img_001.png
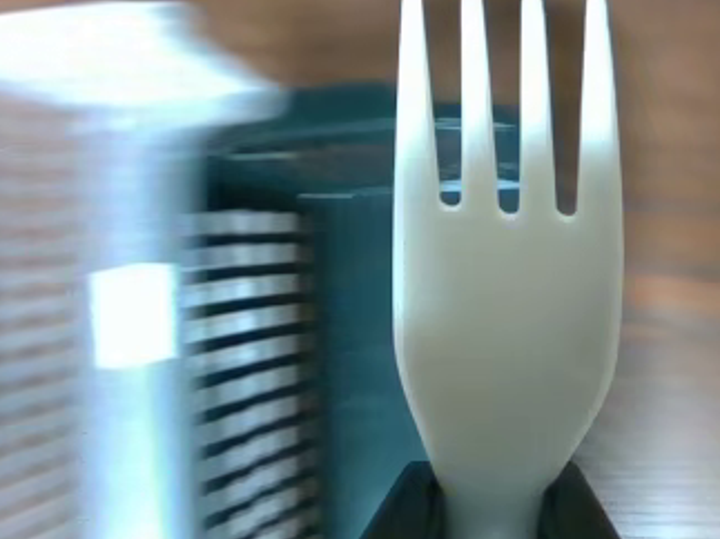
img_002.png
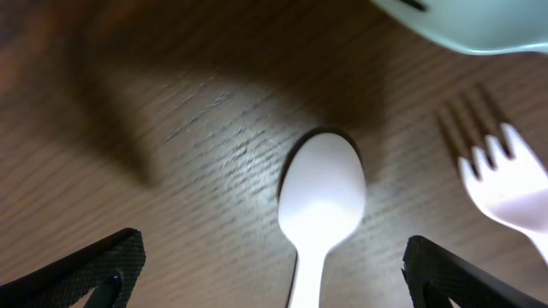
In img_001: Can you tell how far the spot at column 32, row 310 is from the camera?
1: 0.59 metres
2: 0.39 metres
2: 0.39 metres
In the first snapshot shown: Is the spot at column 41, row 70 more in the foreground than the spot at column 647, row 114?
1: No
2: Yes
1: No
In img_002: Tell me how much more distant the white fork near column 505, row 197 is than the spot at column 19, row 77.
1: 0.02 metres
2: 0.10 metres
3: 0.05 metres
1: 0.02 metres
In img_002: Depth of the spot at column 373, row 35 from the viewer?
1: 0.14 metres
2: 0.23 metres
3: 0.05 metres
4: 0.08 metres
4: 0.08 metres
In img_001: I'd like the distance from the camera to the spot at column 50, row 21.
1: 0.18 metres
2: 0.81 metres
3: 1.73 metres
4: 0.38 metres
4: 0.38 metres
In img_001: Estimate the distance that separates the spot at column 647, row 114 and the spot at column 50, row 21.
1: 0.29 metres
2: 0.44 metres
1: 0.29 metres
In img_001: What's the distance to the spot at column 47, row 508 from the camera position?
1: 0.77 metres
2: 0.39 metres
2: 0.39 metres
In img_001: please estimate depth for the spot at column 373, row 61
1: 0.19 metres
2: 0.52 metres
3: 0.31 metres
3: 0.31 metres
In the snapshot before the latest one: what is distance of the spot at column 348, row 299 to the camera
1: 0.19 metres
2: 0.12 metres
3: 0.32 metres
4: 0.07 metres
3: 0.32 metres
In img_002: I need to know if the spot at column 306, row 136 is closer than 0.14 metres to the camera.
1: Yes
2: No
1: Yes
